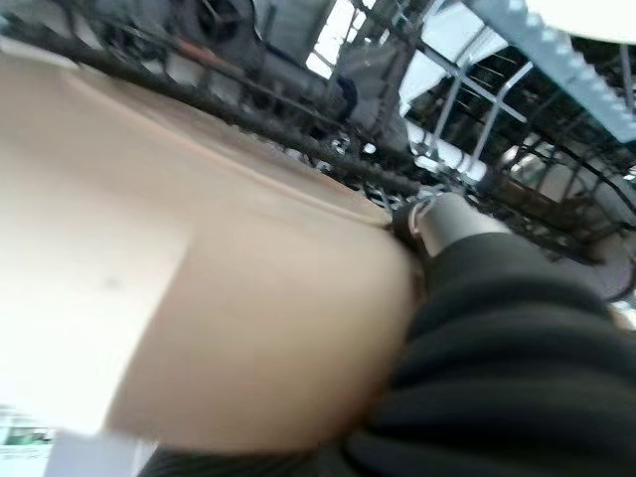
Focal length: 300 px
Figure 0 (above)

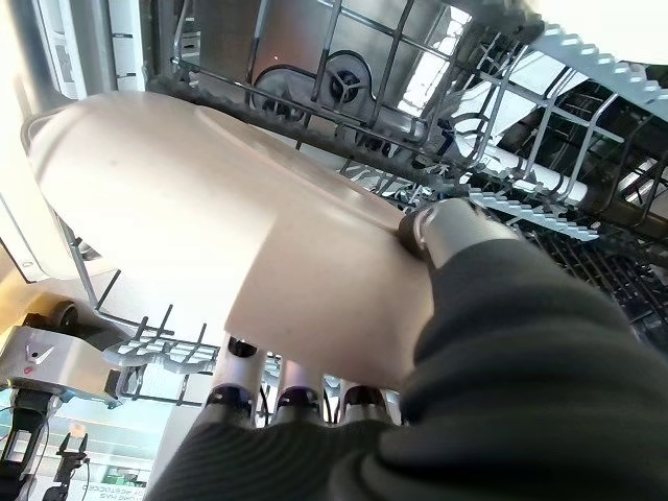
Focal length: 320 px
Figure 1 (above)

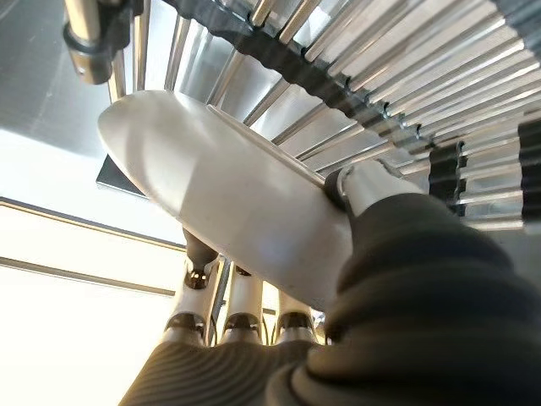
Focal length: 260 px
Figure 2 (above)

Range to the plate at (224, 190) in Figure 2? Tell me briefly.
About 84 mm.

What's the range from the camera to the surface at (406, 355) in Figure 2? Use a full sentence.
The camera is 41 mm from the surface at (406, 355) in Figure 2.

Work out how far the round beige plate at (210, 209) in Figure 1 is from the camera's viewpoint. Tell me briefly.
It's about 89 mm away.

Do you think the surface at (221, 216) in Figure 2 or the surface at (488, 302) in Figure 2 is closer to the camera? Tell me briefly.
I'd say the surface at (488, 302) in Figure 2.

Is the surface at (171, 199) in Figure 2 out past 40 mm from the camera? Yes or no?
Yes.

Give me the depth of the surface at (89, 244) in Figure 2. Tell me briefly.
312 mm.

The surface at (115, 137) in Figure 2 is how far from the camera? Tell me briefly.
85 mm from the camera.

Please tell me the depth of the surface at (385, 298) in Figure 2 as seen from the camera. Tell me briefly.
It's 48 mm away.

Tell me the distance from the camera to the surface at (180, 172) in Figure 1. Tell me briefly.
Roughly 89 mm from the viewpoint.

